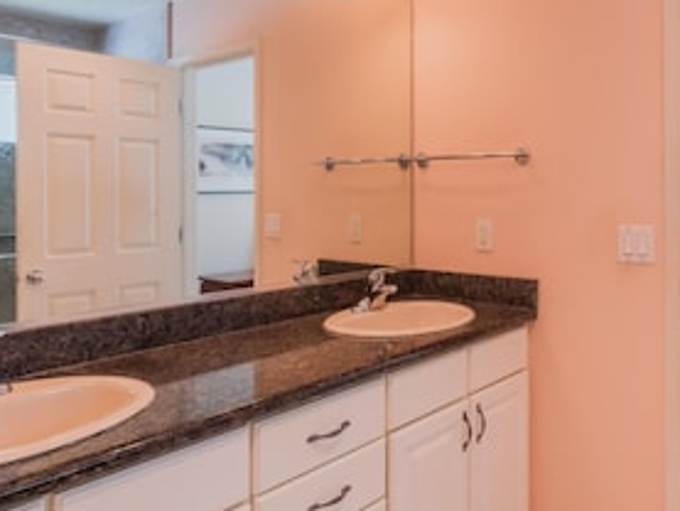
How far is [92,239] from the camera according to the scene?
1722 mm

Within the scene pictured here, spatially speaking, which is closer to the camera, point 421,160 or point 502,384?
point 502,384

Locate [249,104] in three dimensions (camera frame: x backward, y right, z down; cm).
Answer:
(-200, -26, -50)

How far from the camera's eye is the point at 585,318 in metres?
1.84

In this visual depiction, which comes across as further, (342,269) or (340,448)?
(342,269)

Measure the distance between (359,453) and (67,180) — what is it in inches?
38.9

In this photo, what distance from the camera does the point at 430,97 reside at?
224 cm

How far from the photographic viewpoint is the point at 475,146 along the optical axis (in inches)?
82.9

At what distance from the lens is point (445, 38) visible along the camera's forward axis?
7.06 feet

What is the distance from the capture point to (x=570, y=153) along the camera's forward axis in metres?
1.82

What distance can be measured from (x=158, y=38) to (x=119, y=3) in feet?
0.40

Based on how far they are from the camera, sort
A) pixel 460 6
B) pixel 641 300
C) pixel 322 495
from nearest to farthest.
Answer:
pixel 322 495 → pixel 641 300 → pixel 460 6

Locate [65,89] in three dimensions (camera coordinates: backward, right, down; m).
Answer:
(-1.65, -0.65, -0.42)

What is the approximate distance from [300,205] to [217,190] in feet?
1.07

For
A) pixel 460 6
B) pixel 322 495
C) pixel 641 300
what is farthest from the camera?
pixel 460 6

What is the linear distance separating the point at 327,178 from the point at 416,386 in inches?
36.8

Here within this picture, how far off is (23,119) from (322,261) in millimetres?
1008

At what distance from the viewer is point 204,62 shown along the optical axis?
187cm

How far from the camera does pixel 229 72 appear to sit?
1.93m

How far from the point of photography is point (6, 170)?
1.59 metres

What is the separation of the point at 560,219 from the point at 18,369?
4.86 ft

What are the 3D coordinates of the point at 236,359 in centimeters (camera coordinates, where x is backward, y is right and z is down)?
(-160, -22, 24)

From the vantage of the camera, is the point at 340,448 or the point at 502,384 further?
the point at 502,384
